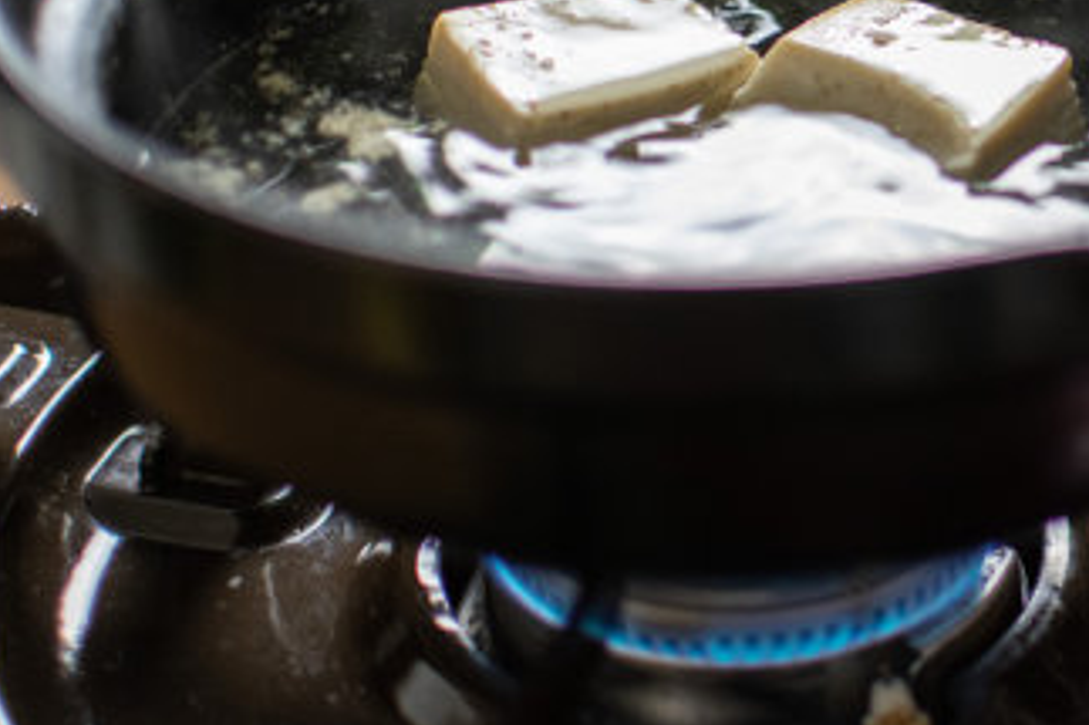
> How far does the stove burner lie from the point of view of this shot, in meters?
0.542 meters
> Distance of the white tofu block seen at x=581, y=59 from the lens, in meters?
0.559 meters
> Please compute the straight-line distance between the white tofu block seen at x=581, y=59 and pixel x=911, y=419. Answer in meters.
0.137 meters
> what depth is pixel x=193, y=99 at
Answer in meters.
0.559 meters
